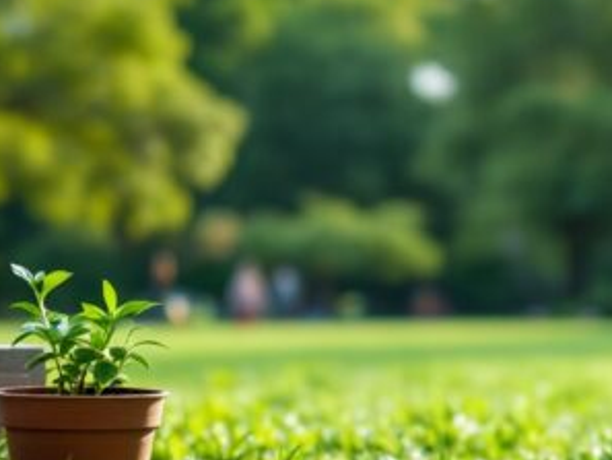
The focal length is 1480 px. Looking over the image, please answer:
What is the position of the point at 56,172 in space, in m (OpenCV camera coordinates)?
(-5.62, -1.30, 34.62)

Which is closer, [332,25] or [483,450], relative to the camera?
[483,450]

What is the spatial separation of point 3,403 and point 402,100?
5179 cm

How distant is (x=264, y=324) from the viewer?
34726mm

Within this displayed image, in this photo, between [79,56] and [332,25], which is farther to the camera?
[332,25]

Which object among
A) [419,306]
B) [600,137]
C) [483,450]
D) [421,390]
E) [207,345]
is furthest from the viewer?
[419,306]

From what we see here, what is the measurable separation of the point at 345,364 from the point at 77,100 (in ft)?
66.4

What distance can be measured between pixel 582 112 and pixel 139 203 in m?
12.4

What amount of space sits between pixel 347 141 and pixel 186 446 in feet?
166

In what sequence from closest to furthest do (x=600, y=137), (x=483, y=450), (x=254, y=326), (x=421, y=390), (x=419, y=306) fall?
(x=483, y=450)
(x=421, y=390)
(x=254, y=326)
(x=600, y=137)
(x=419, y=306)

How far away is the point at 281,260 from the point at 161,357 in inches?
1198

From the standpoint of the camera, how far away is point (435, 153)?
44139 millimetres

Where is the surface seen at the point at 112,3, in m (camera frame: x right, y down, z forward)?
(-4.43, -5.23, 35.14)

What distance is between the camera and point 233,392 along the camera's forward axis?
975cm

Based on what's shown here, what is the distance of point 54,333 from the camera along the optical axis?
188 inches

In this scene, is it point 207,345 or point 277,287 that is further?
point 277,287

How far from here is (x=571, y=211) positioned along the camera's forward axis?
4208 cm

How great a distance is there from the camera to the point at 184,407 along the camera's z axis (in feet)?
25.6

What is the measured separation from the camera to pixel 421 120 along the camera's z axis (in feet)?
185

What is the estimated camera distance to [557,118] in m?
39.7

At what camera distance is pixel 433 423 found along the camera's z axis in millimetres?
7158

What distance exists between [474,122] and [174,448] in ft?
123

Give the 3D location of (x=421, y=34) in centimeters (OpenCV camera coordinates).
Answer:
(464, -786, 5944)
